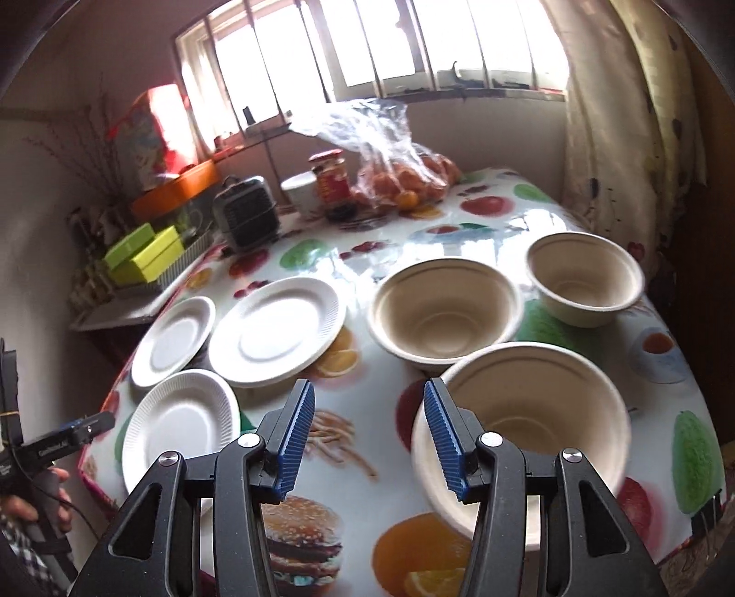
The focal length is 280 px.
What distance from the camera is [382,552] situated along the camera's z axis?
131 millimetres

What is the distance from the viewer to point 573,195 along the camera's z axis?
565mm

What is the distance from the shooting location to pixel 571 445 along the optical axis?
14.1 cm

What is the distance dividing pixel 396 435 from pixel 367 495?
0.168 feet

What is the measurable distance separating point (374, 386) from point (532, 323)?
0.163 metres

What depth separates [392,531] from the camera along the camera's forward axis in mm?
142

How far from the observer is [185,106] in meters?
0.575

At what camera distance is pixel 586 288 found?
0.783 feet

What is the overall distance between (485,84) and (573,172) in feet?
1.057

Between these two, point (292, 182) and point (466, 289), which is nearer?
point (466, 289)

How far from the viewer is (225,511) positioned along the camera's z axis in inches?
1.86

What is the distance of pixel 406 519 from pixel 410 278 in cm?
21.3

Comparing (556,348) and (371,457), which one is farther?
(371,457)

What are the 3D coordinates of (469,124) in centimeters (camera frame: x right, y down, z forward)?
(25.8, -47.3, 56.4)

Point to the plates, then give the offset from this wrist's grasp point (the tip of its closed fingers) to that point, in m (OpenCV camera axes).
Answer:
(276,335), offset (-0.105, -0.010, 0.184)

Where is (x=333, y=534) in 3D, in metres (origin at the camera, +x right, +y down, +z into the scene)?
(-0.022, 0.149, 0.147)

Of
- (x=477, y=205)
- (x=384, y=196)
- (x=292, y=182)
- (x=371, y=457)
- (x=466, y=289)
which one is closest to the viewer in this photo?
(x=371, y=457)

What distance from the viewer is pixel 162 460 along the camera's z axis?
61mm
